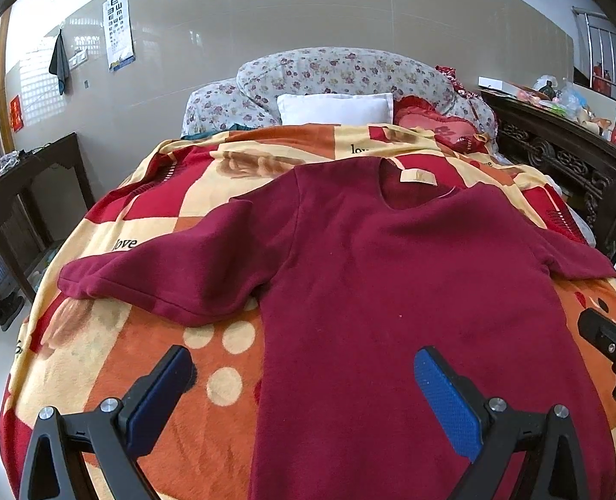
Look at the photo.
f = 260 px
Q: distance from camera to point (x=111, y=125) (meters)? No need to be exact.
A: 1.09 m.
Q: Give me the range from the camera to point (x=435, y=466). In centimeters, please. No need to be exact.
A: 12 cm.
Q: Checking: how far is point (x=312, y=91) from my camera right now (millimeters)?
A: 855 mm.
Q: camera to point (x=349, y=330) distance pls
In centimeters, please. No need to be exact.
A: 22 cm.
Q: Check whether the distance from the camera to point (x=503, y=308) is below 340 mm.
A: Yes.
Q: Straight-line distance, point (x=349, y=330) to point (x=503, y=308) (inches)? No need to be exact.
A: 7 in.
